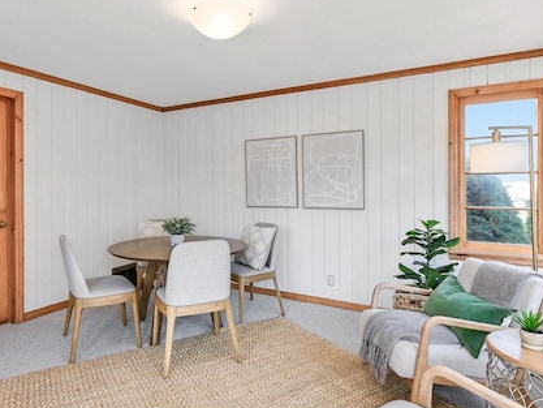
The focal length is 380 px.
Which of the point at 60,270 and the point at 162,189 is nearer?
the point at 60,270

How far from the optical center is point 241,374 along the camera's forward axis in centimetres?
257

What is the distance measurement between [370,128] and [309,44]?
129cm

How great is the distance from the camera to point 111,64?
324cm

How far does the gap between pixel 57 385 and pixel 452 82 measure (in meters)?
3.97

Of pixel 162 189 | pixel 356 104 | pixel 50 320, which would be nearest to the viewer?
pixel 50 320

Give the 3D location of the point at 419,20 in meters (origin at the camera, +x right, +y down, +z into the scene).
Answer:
(0.96, -1.22, 2.63)

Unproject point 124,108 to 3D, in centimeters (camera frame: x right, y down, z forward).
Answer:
(-181, -117, 446)

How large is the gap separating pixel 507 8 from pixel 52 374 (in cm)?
374

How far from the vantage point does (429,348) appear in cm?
215

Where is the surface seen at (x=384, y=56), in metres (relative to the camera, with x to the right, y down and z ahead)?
(0.94, -1.25, 3.35)

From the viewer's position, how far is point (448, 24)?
2723 millimetres

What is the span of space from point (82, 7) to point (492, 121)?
3.44 metres

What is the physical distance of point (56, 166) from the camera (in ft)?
11.9

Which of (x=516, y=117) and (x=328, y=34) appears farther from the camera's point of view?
(x=516, y=117)

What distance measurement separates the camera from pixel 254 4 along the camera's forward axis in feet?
7.47

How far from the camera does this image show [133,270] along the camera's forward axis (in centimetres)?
425

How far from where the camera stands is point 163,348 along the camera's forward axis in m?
2.90

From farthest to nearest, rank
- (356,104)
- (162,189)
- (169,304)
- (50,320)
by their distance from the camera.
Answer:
(162,189) > (356,104) > (50,320) > (169,304)

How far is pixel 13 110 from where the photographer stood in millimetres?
3253

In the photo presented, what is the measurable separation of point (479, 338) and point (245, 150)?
3.13 meters

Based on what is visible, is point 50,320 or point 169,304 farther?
point 50,320

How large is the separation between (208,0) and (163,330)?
263cm
